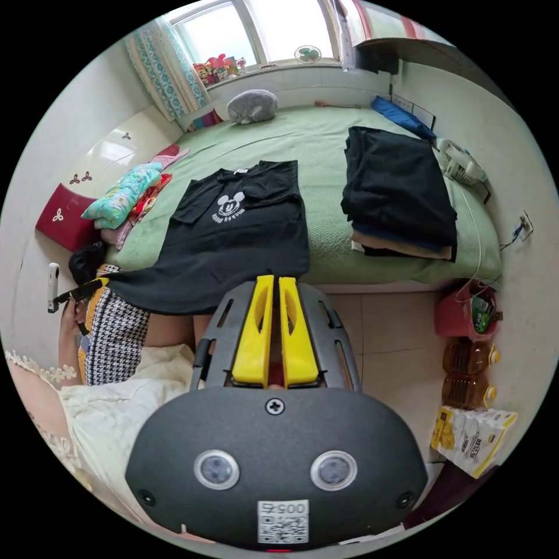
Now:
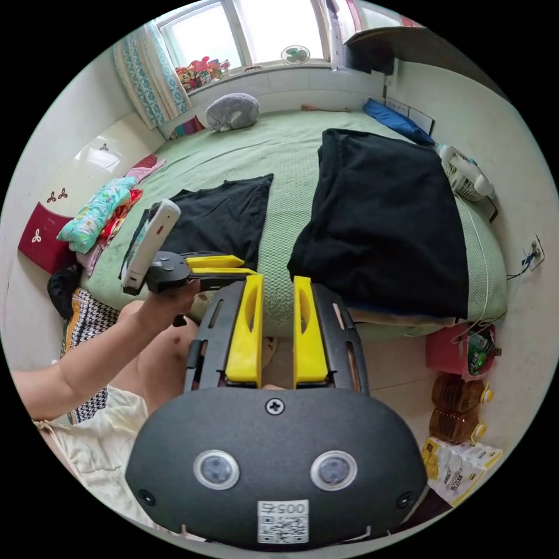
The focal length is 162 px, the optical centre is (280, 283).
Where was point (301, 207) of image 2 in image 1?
[331, 182]
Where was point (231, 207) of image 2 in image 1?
[273, 181]
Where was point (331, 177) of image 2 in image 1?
[359, 158]
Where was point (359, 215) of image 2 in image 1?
[379, 179]
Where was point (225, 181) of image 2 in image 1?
[263, 162]
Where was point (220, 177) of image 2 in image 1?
[256, 160]
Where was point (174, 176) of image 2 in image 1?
[205, 160]
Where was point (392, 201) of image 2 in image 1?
[399, 173]
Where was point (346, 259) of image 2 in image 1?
[375, 201]
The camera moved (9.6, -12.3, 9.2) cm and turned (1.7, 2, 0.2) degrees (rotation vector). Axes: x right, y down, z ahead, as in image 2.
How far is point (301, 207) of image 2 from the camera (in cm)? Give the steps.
In image 1: (331, 182)
Lens distortion: too large to triangulate
Estimated depth ≈ 37.9 cm
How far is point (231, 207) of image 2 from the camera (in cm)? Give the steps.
In image 1: (273, 181)
Lens distortion: too large to triangulate
Estimated depth ≈ 41.8 cm
